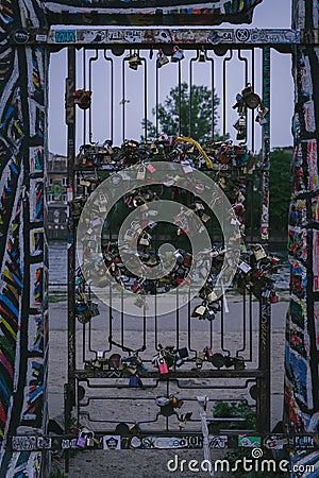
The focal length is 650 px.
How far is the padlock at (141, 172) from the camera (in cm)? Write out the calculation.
Endpoints: (142, 164), (140, 179)
True size: about 9.0 cm
Size in the image = sqrt((142 - 140)^2 + (179 - 164)^2) = 15 px
Depth = focal length * true size / size in the image = 650 * 9.0 / 15 = 390.0 cm
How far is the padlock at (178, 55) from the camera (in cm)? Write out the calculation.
Endpoints: (176, 45), (176, 62)
True size: about 9.3 cm
Size in the image = 62 - 45 = 17 px
Depth = focal length * true size / size in the image = 650 * 9.3 / 17 = 355.6 cm
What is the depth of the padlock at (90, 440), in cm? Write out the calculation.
Endpoints: (90, 431), (90, 447)
True size: about 8.5 cm
Size in the image = 447 - 431 = 16 px
Depth = focal length * true size / size in the image = 650 * 8.5 / 16 = 345.3 cm
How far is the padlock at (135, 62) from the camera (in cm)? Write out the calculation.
Endpoints: (135, 53), (135, 70)
True size: about 9.9 cm
Size in the image = 70 - 53 = 17 px
Depth = focal length * true size / size in the image = 650 * 9.9 / 17 = 378.5 cm
